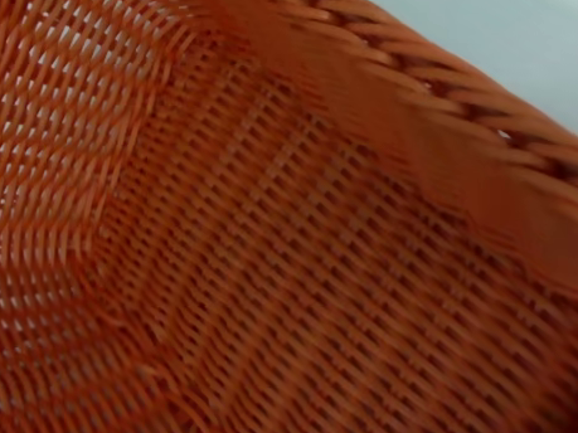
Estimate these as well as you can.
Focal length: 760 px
- how far away is the surface at (212, 135) from the camera in this shot
- 32.0cm.
- Tell me the distance from the camera to the orange basket at (286, 281).
- 29.6cm.
- Give me the depth of the surface at (156, 105).
- 33.5cm.
- Give the 3D distance separating the orange basket at (286, 281) and the surface at (258, 219).
- 2.9cm.
- Give the depth of the surface at (258, 219) relative to the camera.
- 30.7cm.
- Need depth of the surface at (156, 22) from the camera.
- 31.7cm.
- Next, the distance between the surface at (156, 22) and the surface at (544, 78).
- 15.9cm.
- How much distance separates the camera from the surface at (544, 78)?
- 24.6cm.
